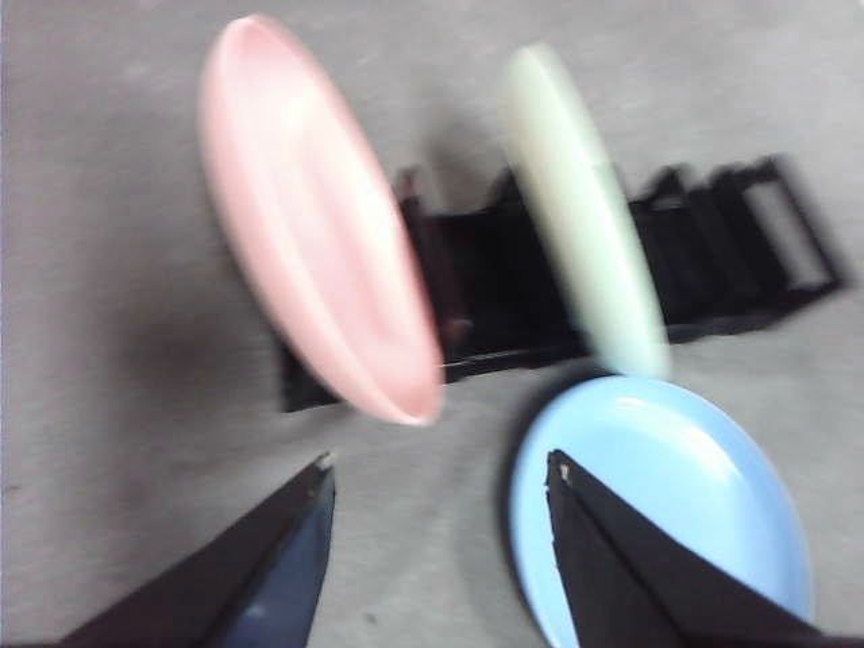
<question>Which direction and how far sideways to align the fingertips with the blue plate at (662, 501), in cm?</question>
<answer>Right 14.3 cm</answer>
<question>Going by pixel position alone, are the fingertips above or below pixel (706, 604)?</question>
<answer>Above</answer>
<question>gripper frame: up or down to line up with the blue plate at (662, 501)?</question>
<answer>Down</answer>
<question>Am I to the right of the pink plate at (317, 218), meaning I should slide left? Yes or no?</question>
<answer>Yes</answer>
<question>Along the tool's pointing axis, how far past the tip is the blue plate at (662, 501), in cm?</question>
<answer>Around 23.1 cm</answer>
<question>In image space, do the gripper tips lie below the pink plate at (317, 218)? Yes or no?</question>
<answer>Yes</answer>
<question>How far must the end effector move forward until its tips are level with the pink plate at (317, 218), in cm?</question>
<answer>Around 18.9 cm</answer>
